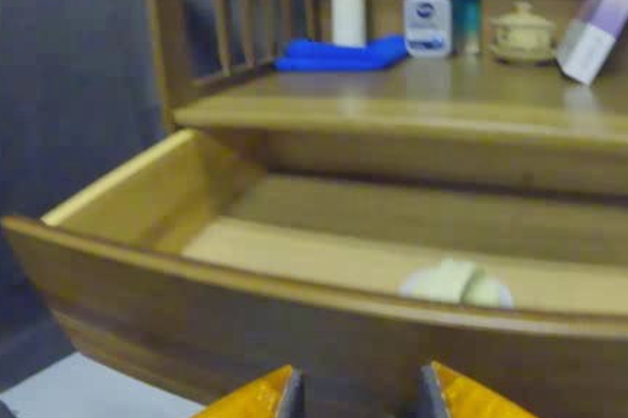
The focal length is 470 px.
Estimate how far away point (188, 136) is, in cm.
38.6
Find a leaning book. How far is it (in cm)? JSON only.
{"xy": [615, 12], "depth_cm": 39.1}
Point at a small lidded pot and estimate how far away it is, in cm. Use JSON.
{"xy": [521, 35], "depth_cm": 51.3}
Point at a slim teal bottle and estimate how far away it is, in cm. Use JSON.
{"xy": [465, 9], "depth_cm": 56.2}
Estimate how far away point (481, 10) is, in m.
0.583
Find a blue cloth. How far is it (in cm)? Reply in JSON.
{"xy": [343, 54], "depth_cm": 52.8}
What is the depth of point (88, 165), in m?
1.054
